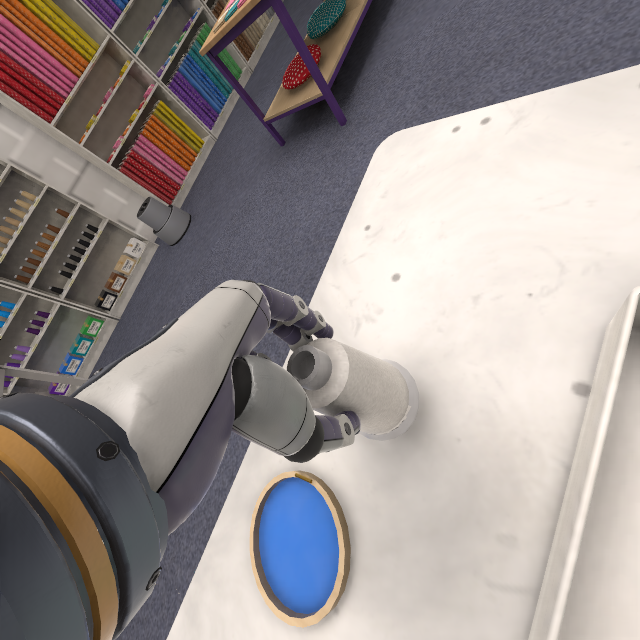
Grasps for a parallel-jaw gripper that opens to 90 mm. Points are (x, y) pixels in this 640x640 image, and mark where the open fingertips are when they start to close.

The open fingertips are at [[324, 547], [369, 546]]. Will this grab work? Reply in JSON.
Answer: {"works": true}

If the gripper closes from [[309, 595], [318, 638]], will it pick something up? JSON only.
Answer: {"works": true}

